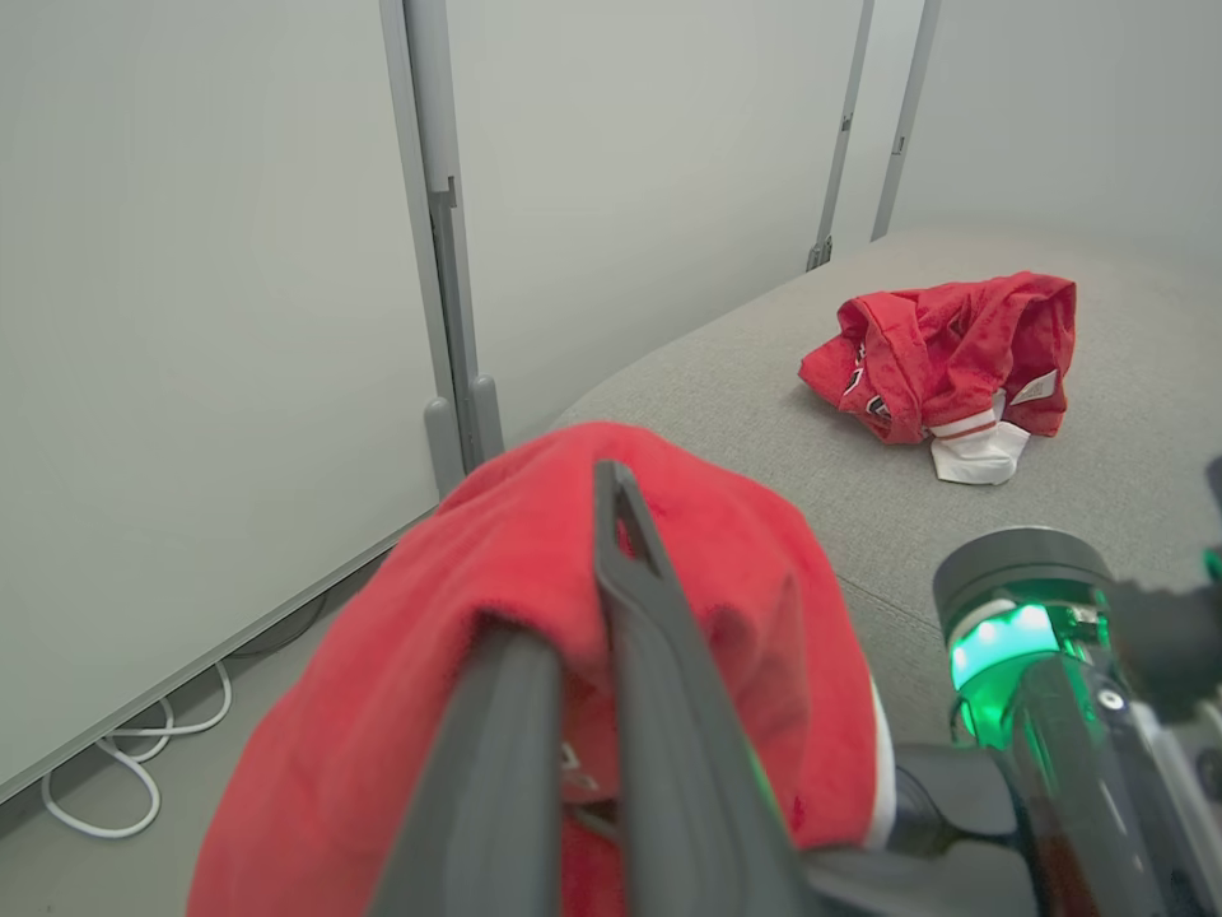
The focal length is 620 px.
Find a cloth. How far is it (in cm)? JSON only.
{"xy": [955, 345], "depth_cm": 45.4}
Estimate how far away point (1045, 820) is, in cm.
10.1
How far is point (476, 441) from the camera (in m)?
0.891
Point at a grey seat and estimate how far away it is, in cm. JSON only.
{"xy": [1165, 383], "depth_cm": 56.8}
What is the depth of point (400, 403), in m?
0.762
